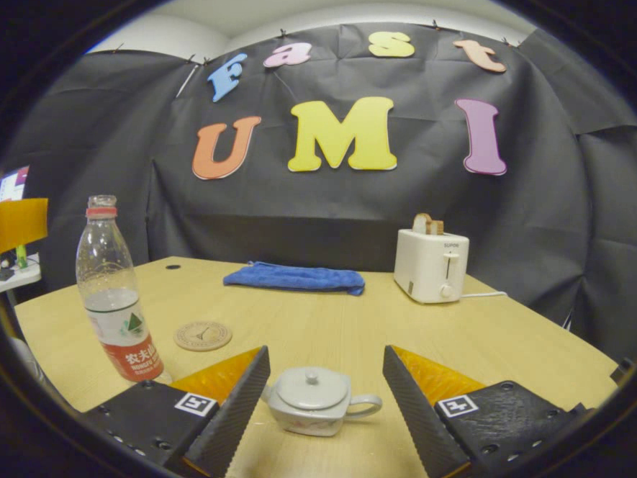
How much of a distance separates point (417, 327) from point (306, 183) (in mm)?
582

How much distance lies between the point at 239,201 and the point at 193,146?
1.487 feet

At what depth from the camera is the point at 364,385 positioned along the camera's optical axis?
0.203 metres

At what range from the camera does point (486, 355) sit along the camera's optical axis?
217mm

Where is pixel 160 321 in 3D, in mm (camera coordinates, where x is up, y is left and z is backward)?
(-164, 293, -317)

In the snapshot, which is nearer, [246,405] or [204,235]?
[246,405]

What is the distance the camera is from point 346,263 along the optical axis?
71.7cm

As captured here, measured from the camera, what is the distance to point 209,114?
0.855m

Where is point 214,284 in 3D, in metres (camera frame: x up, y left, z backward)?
(-0.135, 0.278, -0.555)

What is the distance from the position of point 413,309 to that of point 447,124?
0.637 m

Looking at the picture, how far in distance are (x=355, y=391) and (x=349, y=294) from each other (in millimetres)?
332

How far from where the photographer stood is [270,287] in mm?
555

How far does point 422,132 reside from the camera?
0.596 metres

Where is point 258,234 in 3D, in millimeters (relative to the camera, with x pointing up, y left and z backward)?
(20, 208, -776)

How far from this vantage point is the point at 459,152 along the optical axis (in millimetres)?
553

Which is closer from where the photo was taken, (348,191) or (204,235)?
(348,191)

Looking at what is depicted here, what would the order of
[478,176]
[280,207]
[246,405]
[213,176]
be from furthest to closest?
1. [213,176]
2. [280,207]
3. [478,176]
4. [246,405]

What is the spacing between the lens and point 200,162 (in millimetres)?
841

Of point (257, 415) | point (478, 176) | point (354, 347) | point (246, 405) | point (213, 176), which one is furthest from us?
point (213, 176)

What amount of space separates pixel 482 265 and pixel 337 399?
69.9 centimetres

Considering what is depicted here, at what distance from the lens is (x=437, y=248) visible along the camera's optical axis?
16.51 inches

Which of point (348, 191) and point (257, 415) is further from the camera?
point (348, 191)

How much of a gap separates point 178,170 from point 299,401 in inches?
42.59
